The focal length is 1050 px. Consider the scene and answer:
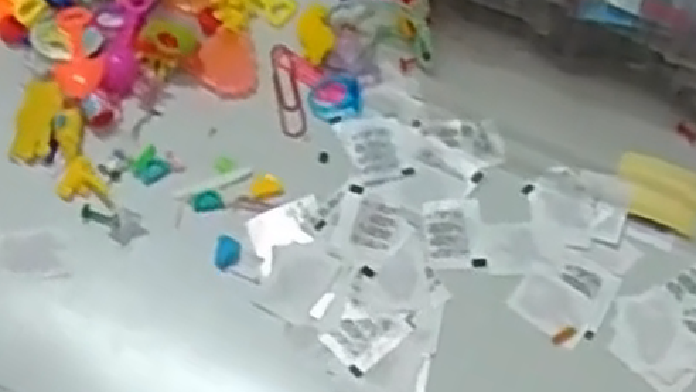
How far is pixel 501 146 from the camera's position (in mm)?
457

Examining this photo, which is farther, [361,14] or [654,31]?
[361,14]

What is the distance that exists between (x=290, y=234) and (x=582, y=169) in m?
0.128

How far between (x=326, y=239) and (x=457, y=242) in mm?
54

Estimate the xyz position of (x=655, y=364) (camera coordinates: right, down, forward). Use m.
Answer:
(0.120, 0.066, 0.413)

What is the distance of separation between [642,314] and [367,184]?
123mm

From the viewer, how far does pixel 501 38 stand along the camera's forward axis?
0.480 metres

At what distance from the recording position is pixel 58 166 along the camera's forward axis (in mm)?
444

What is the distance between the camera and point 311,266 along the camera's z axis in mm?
425

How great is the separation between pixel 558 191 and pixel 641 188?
0.035 m

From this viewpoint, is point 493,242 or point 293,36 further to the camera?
point 293,36

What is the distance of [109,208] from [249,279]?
0.068m

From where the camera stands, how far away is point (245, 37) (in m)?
0.480

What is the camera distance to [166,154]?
0.452 m

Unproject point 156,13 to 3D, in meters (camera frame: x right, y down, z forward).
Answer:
(-0.088, -0.084, 0.477)

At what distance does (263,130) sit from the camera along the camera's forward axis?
1.505ft

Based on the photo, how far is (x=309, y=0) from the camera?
1.621 feet

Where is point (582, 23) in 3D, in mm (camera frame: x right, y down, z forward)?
(99, -73, 448)

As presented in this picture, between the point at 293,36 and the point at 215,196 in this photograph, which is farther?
the point at 293,36

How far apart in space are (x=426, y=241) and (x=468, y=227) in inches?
0.76

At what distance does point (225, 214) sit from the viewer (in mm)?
437
